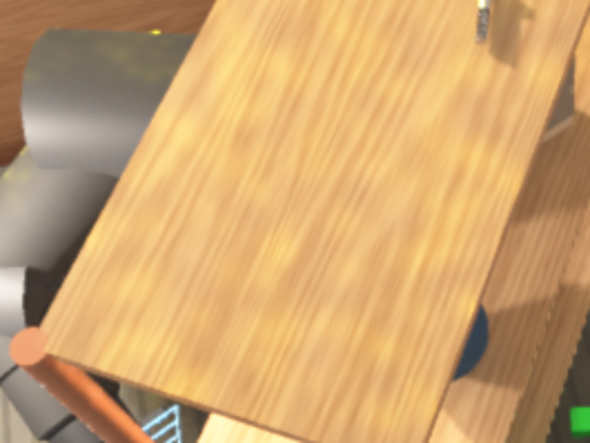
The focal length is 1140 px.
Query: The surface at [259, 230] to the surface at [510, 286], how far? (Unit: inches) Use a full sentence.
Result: In the real scene, the surface at [259, 230] and the surface at [510, 286] are separated by 10.5 inches, point to point.
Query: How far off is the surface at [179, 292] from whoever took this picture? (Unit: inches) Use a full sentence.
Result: The depth of the surface at [179, 292] is 20.7 inches.
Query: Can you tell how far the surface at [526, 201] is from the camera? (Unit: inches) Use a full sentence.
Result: From the viewpoint of this photo, the surface at [526, 201] is 30.3 inches away.
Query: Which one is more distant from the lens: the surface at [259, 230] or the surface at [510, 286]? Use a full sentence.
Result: In this photo, of the surface at [259, 230] and the surface at [510, 286], the more distant one is the surface at [510, 286].
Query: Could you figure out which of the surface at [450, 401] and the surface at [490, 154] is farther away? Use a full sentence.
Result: When the surface at [450, 401] and the surface at [490, 154] are compared by camera distance, the farther is the surface at [450, 401].
